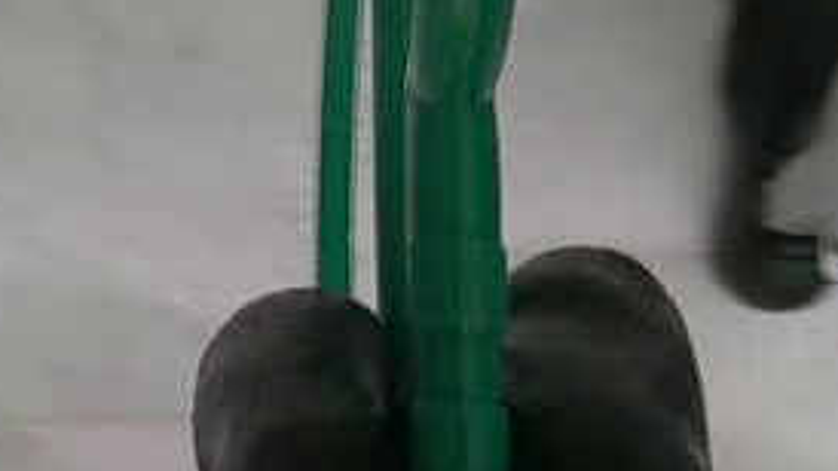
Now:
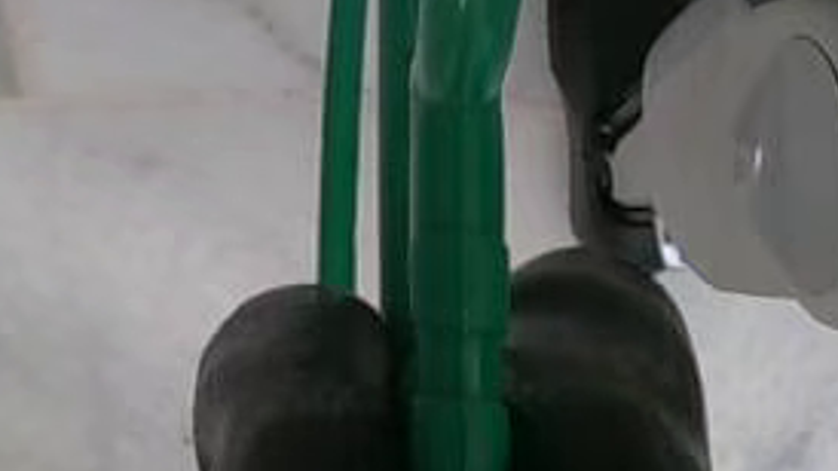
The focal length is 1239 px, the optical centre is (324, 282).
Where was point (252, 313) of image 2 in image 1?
on the gripper
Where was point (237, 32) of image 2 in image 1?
out of view
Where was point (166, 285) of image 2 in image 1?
out of view
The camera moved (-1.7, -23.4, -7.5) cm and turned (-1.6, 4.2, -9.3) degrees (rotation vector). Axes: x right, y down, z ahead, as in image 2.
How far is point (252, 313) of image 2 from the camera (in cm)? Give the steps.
Same point in image 1: it moves with the camera, so can't triangulate
Depth by eye ≈ 8.5 cm
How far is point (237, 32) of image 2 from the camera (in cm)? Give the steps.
Same point in image 1: out of view, so can't triangulate
Depth by eye ≈ 61.6 cm
